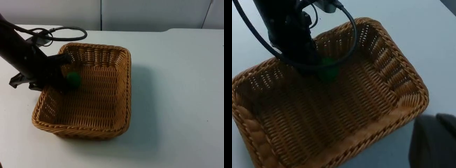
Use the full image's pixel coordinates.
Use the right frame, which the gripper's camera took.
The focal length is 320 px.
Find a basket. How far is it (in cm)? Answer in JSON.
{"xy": [251, 126], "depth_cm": 49.8}
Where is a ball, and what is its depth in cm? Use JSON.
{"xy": [327, 71], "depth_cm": 56.8}
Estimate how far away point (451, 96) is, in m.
0.591
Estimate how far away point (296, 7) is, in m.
0.454
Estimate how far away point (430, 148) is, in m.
0.096
